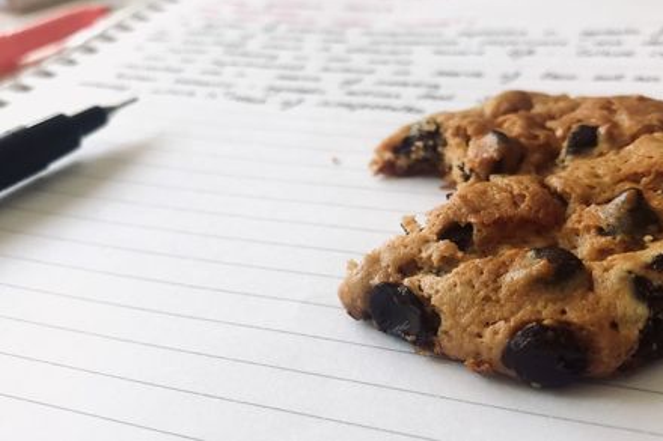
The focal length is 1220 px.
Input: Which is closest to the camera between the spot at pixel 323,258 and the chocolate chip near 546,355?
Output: the chocolate chip near 546,355
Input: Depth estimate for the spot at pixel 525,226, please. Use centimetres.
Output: 17.6 centimetres
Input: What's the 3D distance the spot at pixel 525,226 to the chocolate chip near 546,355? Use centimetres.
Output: 2.4 centimetres
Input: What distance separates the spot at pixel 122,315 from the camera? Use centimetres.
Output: 18.8 centimetres
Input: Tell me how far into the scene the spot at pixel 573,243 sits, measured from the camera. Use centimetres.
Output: 17.3 centimetres
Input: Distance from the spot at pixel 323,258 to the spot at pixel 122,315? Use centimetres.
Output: 3.3 centimetres
